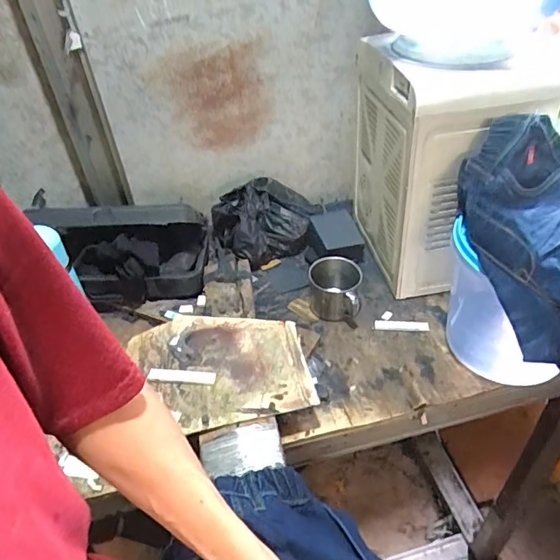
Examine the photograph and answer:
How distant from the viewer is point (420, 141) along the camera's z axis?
0.647 m

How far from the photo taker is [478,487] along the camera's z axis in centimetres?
136.2

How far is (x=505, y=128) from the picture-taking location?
2.013ft

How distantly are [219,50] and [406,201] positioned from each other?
17.25 inches

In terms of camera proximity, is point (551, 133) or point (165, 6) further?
point (165, 6)

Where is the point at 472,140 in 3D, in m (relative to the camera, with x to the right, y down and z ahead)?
(0.259, -0.187, 0.651)

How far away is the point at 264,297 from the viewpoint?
841mm

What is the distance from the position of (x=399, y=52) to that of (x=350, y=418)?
0.506 metres

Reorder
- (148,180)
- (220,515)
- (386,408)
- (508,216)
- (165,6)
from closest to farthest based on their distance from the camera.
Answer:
(220,515), (508,216), (386,408), (165,6), (148,180)

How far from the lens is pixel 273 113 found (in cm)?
98.8

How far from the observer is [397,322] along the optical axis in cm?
77.7

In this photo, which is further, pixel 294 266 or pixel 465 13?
pixel 294 266

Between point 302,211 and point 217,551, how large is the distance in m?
0.652

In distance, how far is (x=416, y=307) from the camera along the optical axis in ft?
2.648

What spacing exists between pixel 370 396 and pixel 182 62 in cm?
66.5

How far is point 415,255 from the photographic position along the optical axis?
31.40 inches

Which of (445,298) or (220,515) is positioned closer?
(220,515)

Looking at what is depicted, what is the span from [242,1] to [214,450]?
0.706 meters

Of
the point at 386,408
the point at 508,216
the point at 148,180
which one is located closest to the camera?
the point at 508,216

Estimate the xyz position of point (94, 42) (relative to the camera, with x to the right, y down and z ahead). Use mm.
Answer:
(-317, -407, 831)

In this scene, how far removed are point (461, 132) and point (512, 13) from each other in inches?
5.65

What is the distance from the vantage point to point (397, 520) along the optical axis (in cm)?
134.2

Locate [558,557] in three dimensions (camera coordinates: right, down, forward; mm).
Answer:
(728, 726, 1270)
